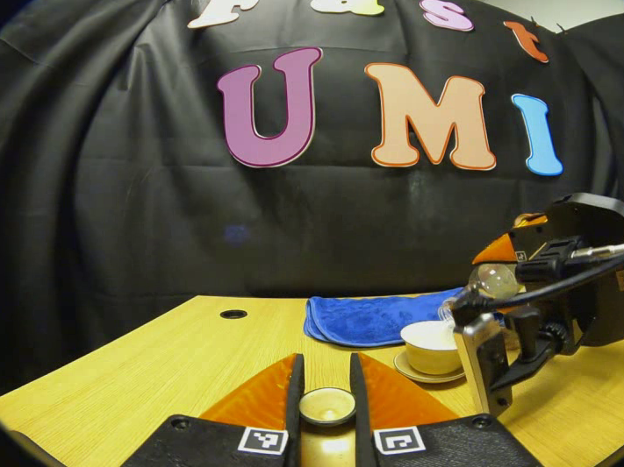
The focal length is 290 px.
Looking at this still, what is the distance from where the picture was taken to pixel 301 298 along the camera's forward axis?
2.105 feet

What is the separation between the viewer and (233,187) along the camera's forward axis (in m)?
0.620

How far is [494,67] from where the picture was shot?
0.581m

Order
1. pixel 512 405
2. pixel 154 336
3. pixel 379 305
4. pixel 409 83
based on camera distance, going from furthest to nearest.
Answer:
pixel 409 83, pixel 379 305, pixel 154 336, pixel 512 405

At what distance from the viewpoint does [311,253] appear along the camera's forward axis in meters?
0.629

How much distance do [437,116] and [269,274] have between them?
1.942 feet

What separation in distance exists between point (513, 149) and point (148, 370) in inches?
36.70

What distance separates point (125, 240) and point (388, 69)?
819 mm

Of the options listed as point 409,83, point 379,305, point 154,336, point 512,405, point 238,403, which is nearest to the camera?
point 238,403

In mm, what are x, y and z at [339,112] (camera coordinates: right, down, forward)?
(60, -321, 597)

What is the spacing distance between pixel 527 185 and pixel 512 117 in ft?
0.747

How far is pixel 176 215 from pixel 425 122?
2.115 ft

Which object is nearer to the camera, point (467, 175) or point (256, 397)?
point (256, 397)

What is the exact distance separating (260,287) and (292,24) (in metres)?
0.831

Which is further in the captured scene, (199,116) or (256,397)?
(199,116)

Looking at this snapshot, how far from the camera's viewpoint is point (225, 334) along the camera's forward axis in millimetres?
409

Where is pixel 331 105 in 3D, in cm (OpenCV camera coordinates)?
(4.2, -34.2, 59.6)

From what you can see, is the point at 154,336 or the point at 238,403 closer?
the point at 238,403

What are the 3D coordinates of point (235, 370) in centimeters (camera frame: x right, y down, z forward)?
(-9.3, 18.4, 28.9)

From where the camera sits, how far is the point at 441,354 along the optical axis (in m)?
0.232

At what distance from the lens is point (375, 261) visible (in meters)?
0.628

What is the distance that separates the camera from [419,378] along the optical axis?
0.240 meters

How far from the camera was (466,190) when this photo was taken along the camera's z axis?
603 millimetres
